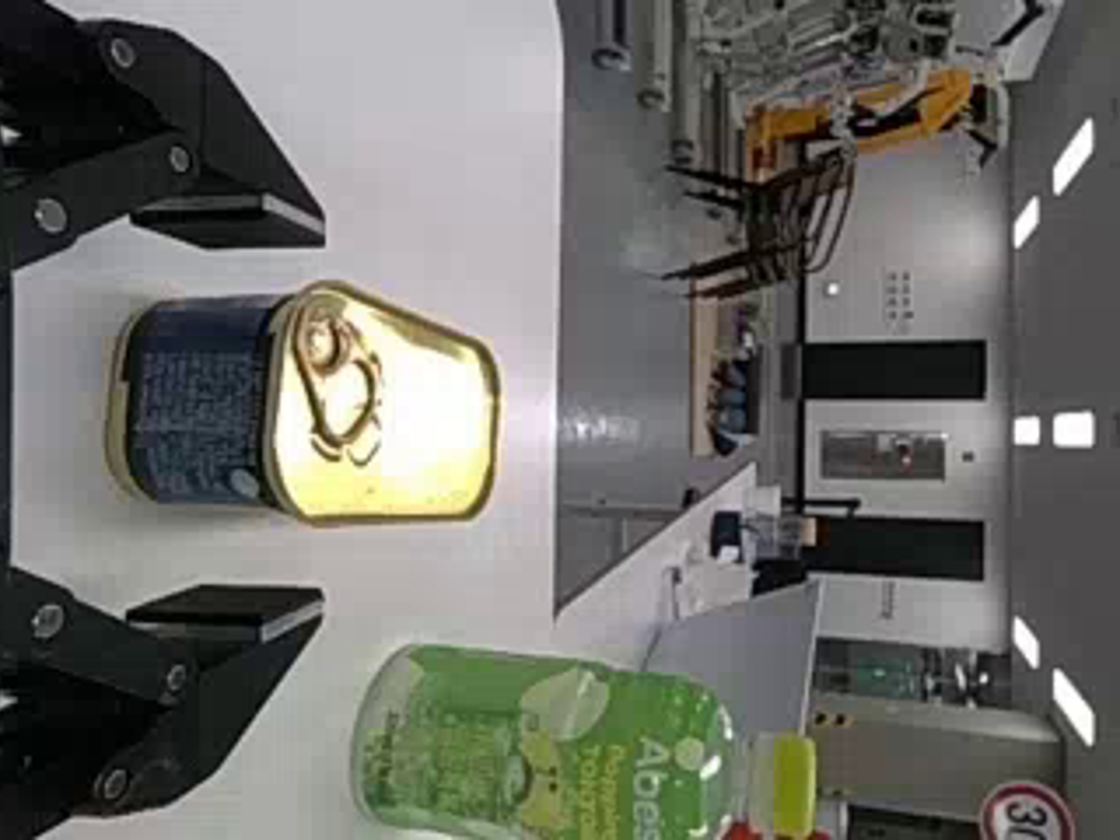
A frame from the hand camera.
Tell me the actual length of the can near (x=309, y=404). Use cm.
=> End to end, the can near (x=309, y=404) spans about 10.3 cm.
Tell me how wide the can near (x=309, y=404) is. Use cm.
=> To fit around the can near (x=309, y=404), the fingers should spread 5.0 cm.
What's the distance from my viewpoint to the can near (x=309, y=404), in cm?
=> In camera coordinates, the can near (x=309, y=404) has a depth of 16.8 cm.
